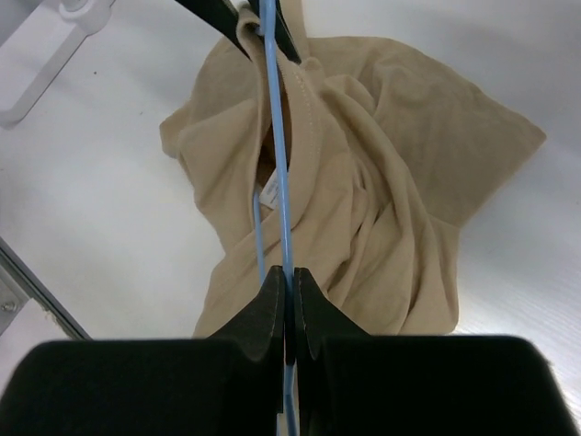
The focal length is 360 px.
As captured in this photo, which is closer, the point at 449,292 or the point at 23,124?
the point at 449,292

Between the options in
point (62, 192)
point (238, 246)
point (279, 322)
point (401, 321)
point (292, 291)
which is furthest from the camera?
point (62, 192)

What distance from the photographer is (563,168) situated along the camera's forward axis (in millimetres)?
286

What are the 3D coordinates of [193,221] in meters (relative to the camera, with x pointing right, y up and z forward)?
(-0.095, -0.003, 0.358)

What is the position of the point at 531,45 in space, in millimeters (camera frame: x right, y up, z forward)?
(223, 160, 329)

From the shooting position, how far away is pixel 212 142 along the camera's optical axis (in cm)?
29.5

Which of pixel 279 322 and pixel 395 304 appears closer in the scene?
pixel 279 322

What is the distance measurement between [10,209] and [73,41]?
0.233 metres

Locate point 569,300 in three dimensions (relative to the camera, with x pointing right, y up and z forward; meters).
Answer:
(0.203, -0.060, 0.256)

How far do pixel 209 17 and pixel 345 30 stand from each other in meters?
0.252

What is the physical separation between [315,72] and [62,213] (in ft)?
1.036

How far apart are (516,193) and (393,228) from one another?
4.28 inches

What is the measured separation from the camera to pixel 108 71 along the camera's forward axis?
18.16 inches

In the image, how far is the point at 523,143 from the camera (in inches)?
11.62

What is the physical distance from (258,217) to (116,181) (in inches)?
7.77

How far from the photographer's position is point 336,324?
0.087m

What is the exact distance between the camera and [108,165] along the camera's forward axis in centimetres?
40.9

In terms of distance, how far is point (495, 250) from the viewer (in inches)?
10.99

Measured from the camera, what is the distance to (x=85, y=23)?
477mm

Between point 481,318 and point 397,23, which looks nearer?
point 481,318

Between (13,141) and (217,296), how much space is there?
0.374m

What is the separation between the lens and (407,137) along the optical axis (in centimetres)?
32.4

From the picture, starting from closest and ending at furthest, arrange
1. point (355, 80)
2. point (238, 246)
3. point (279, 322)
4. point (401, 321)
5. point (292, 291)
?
point (279, 322), point (292, 291), point (401, 321), point (238, 246), point (355, 80)
